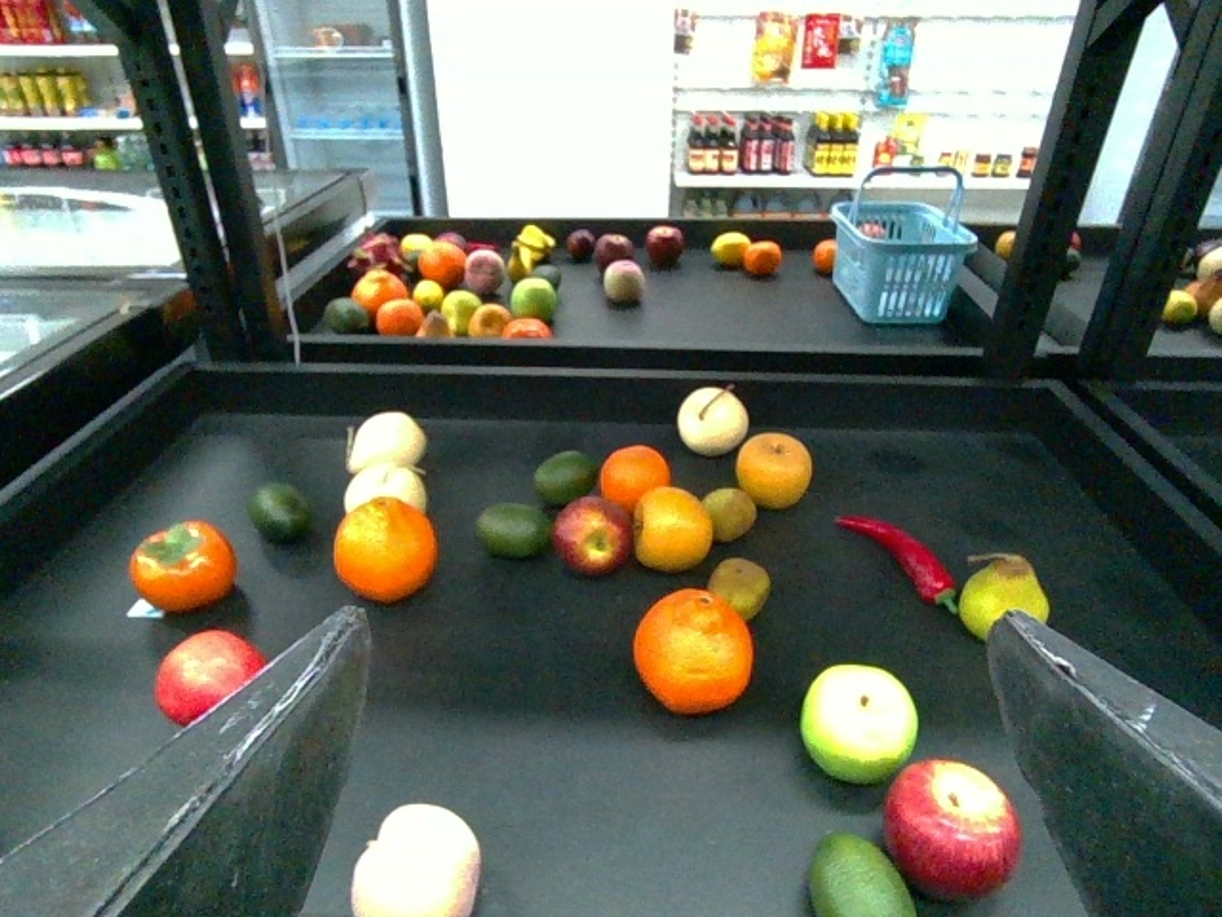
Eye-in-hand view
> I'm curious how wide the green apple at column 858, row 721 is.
8.2 cm
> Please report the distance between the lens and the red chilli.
74.8 cm
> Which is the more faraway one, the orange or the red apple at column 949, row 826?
The orange
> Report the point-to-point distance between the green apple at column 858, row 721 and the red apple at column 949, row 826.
9.2 cm
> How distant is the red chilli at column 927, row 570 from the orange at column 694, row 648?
29.9 cm
